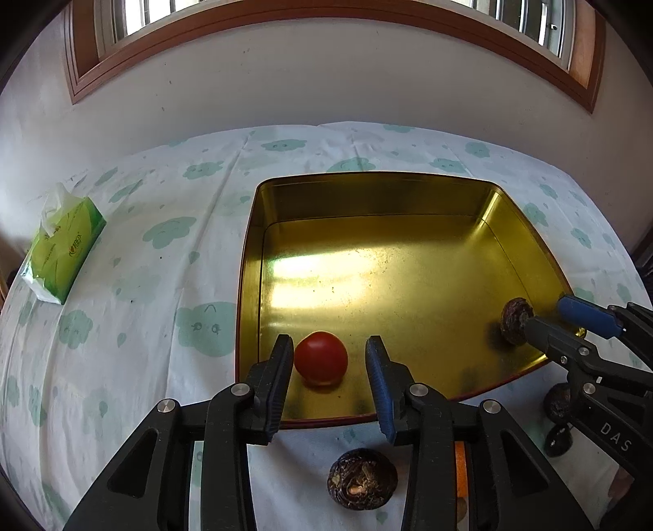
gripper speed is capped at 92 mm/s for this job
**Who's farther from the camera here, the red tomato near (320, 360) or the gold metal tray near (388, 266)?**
gold metal tray

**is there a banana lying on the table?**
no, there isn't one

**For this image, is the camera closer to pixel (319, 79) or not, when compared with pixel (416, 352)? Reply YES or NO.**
NO

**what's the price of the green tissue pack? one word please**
unknown

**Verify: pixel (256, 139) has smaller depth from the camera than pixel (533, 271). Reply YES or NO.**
NO

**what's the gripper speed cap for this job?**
the gripper speed is capped at 92 mm/s.

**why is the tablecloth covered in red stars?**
it isn't, it has pale green clouds

